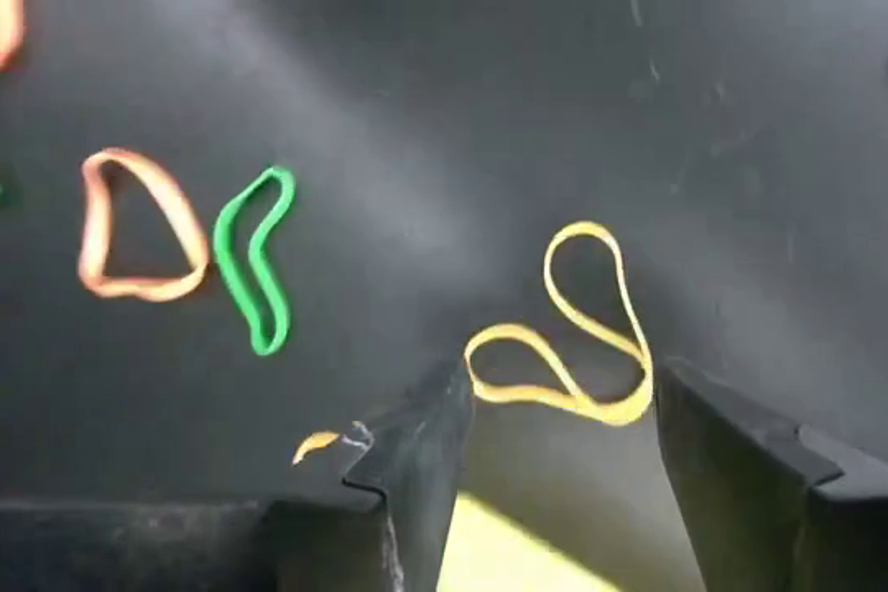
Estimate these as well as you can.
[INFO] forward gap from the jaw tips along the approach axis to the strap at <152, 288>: 0.11 m.
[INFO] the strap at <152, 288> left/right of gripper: Left.
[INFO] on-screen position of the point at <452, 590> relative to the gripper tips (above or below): Below.
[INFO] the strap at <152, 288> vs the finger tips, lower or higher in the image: Higher.
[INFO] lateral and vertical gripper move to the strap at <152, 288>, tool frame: Left 0.16 m / down 0.02 m.
